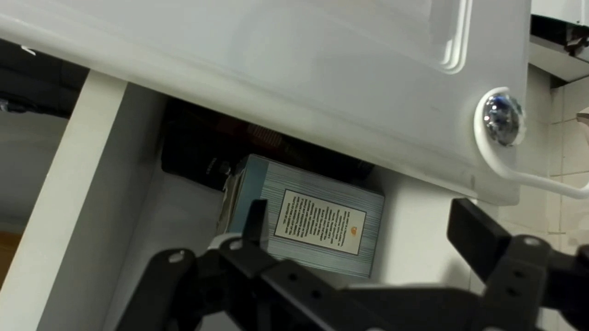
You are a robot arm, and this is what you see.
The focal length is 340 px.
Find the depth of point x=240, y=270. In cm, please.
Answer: 10.2 cm
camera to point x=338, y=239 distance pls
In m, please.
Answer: 0.293 m
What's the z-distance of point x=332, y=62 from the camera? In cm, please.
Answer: 17.2 cm
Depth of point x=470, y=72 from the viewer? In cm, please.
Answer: 20.2 cm
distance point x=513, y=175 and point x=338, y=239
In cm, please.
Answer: 14.6 cm
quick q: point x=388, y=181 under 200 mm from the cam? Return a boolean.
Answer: false
